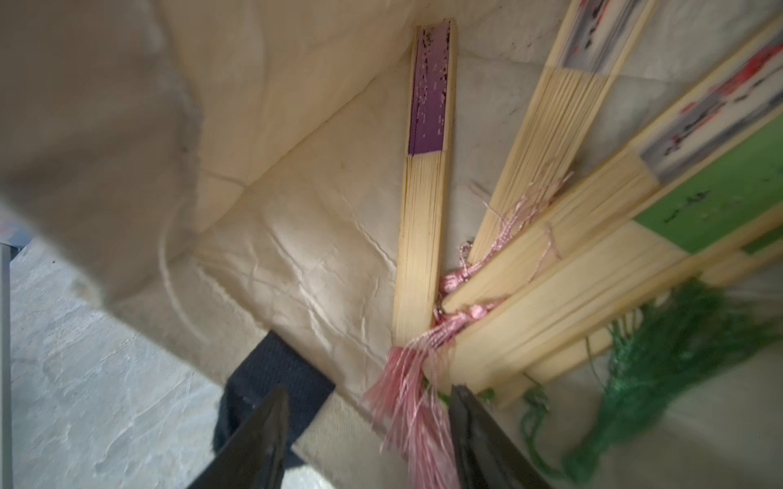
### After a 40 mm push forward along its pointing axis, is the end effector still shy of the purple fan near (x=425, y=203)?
yes

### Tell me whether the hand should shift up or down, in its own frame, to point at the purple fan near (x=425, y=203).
The gripper should go up.

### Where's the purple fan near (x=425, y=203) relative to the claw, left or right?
Should be right.

